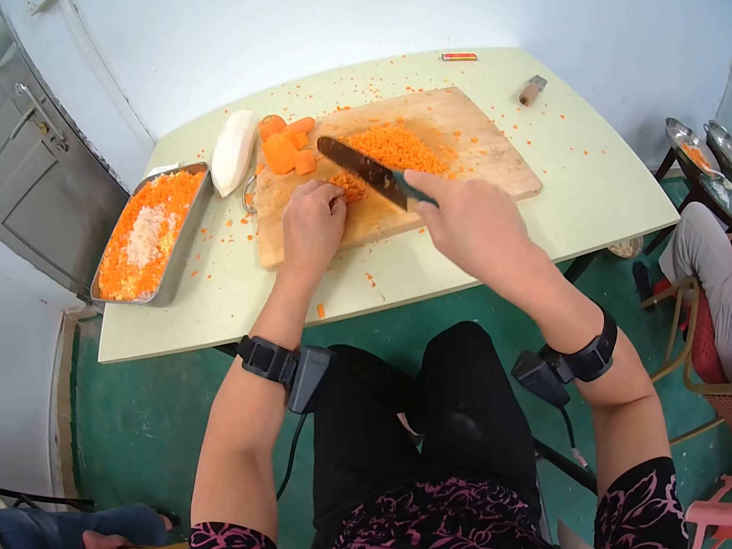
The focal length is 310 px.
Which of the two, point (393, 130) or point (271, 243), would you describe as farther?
point (393, 130)

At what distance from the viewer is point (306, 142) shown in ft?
1.455

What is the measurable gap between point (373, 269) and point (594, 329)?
24.0 cm

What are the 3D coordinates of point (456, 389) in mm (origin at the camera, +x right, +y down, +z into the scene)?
(160, 203, 510)

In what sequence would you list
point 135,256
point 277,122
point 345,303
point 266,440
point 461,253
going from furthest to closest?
1. point 277,122
2. point 135,256
3. point 345,303
4. point 266,440
5. point 461,253

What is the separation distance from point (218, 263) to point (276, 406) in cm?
21.7

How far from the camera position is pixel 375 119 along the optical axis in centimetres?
45.8

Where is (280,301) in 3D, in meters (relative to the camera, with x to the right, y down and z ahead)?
(-0.086, 0.027, 0.308)

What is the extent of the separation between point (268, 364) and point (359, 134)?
343 millimetres

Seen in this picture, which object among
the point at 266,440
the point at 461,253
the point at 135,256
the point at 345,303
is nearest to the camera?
the point at 461,253

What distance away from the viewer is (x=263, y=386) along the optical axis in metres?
0.275

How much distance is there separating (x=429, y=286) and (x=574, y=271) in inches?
23.09

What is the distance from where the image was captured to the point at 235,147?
1.425 feet

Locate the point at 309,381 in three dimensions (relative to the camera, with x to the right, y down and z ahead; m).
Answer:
(-0.054, 0.103, 0.283)

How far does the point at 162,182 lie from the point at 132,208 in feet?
0.239

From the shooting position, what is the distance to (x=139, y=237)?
361 millimetres

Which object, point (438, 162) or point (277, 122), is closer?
point (438, 162)

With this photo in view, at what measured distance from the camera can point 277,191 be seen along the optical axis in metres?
0.414

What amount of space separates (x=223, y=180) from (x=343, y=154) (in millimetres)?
200

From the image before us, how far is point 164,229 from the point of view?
39.4cm

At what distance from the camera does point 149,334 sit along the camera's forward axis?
0.359 m

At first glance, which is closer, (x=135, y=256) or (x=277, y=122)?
(x=135, y=256)

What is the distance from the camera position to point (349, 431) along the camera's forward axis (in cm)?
52.4
